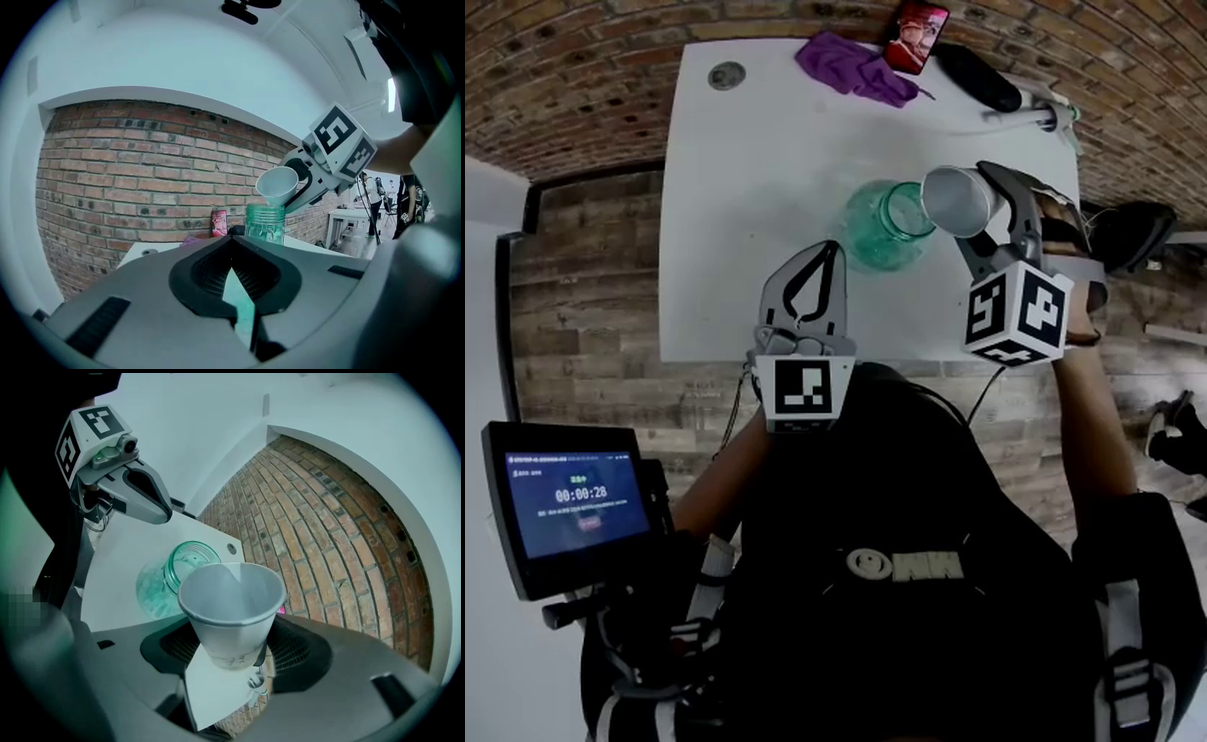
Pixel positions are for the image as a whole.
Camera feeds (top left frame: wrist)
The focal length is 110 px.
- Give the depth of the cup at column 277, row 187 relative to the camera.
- 208 mm
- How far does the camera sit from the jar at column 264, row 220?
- 146 mm
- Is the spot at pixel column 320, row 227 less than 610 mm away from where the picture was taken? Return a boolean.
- false
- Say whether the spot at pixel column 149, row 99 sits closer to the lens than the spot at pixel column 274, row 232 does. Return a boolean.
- false
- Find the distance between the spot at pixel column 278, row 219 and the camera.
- 144 mm
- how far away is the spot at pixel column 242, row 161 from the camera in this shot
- 648 mm
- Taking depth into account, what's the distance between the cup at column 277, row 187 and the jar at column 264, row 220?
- 89 mm
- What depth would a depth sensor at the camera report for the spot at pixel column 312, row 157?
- 163 mm
